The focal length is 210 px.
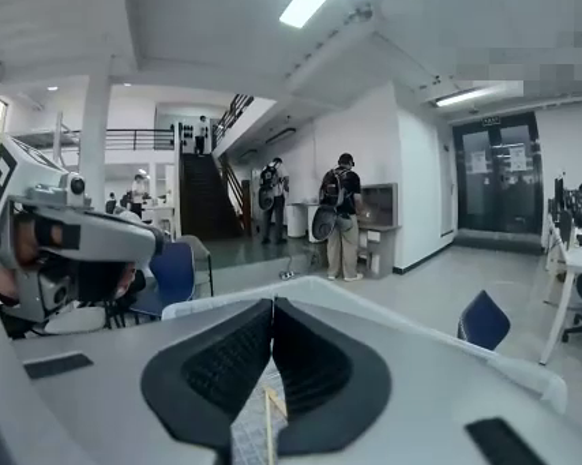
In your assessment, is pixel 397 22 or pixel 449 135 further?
pixel 449 135

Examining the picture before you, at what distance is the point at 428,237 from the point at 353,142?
210.1 centimetres

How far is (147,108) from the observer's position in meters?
5.843

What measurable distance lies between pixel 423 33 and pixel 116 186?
31.070ft

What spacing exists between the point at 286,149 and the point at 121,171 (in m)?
6.540

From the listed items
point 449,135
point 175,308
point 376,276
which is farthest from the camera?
point 449,135

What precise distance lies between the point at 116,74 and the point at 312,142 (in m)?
3.609

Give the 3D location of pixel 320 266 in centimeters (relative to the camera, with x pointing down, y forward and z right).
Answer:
(56.3, 338.2, 49.1)

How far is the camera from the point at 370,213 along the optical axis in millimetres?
3127

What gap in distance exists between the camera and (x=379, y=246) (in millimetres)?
2698

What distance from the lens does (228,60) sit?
6.246 ft

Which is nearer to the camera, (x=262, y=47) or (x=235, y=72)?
(x=262, y=47)

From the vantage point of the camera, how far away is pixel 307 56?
6.387 feet

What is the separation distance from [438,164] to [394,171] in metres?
1.439

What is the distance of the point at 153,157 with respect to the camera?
20.388ft

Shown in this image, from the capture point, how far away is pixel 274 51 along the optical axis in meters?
1.806

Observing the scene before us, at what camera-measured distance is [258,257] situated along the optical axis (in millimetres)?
3134

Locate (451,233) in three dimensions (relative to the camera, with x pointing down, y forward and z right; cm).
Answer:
(14.0, 394.6, 353.8)

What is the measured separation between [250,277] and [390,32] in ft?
11.194

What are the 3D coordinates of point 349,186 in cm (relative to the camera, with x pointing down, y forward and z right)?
(-59.3, 259.0, 77.4)

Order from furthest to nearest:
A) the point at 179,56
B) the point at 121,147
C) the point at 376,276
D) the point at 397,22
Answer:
1. the point at 121,147
2. the point at 376,276
3. the point at 179,56
4. the point at 397,22

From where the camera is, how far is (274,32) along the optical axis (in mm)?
1489
